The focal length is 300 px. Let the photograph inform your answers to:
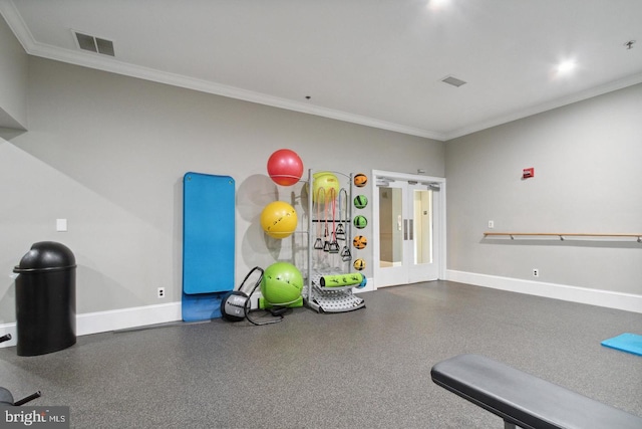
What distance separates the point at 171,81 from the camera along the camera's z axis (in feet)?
12.8

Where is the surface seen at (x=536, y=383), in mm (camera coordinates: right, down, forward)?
(860, 674, 1205)

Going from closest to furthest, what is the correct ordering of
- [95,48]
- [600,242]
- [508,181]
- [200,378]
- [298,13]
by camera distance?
[200,378]
[298,13]
[95,48]
[600,242]
[508,181]

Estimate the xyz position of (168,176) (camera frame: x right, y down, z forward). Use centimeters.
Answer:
(-195, -49, 384)

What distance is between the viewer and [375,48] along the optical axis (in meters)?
3.37

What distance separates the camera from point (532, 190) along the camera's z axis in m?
5.11

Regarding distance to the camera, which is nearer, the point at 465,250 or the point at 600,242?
the point at 600,242

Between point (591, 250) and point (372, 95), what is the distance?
13.0 feet

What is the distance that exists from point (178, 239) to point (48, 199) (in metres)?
1.35

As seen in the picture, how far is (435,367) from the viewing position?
1.34 metres

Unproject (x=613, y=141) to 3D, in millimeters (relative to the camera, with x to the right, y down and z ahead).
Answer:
(4108, -1029, 4234)

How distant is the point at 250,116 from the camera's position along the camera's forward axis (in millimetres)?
4418

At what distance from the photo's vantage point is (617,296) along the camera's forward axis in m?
4.15

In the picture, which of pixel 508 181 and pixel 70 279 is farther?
pixel 508 181

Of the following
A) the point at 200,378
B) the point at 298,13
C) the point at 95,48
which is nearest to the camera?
the point at 200,378

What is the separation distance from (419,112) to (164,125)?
13.2 ft

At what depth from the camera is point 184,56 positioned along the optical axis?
348cm

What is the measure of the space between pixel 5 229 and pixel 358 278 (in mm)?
4017

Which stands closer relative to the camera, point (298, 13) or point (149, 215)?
point (298, 13)

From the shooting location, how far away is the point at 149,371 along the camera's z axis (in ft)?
8.14

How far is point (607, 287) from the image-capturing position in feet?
14.0

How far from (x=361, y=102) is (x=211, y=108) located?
2289mm

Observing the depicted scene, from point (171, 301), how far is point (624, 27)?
19.0ft
